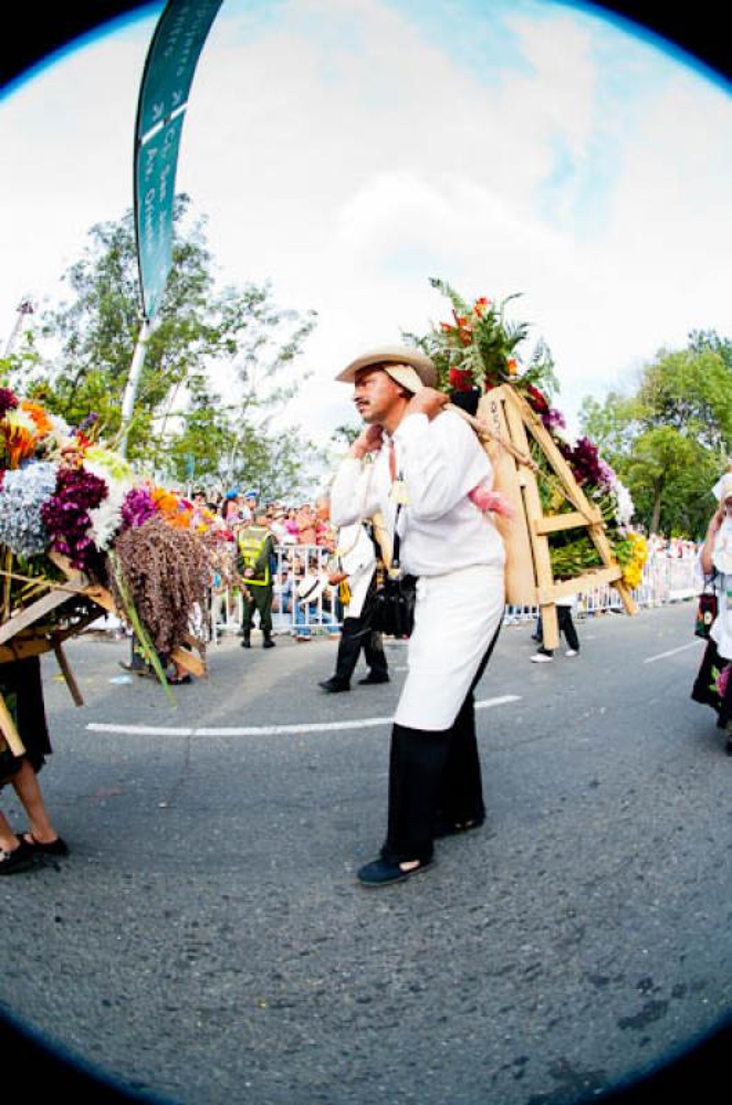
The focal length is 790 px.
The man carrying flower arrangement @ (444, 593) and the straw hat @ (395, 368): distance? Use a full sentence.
Between the man carrying flower arrangement @ (444, 593) and the straw hat @ (395, 368), the distance is 3.3ft.
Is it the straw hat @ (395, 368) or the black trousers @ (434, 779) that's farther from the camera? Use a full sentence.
Looking at the straw hat @ (395, 368) and the black trousers @ (434, 779), the one further back is the black trousers.
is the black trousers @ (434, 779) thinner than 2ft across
Yes
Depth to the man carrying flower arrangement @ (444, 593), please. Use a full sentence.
The picture puts the man carrying flower arrangement @ (444, 593) at a depth of 9.9ft.
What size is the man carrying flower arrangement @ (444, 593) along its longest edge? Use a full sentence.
In the real world, the longest dimension of the man carrying flower arrangement @ (444, 593) is about 6.3ft.
